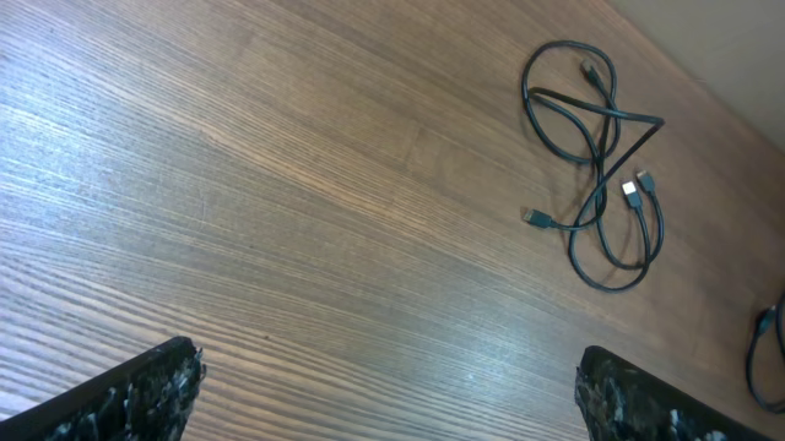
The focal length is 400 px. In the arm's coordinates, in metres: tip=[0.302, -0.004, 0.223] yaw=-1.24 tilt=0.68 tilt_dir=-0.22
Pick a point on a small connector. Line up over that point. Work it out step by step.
Small connector: at (537, 219)
Going straight down, the gripper lands at: (274, 292)
Gap right in the image ~ 0.266 m
Gap up in the image ~ 0.072 m
Image right, in the arm's axes = (cos(yaw), sin(yaw)) = (cos(-1.24), sin(-1.24)) = (0.325, -0.946)
Image up, in the arm's axes = (-sin(yaw), cos(yaw)) = (0.946, 0.325)
Move = gap right * image right + gap up * image up = 0.266 * (0.325, -0.946) + 0.072 * (0.946, 0.325) = (0.155, -0.228) m
New position = tip + move = (0.302, -0.004) + (0.155, -0.228) = (0.457, -0.232) m
Length of the move = sqrt(0.155**2 + (-0.228)**2) = 0.276 m
Lined up already (within 0.02 m)? 0.276 >= 0.02, so no
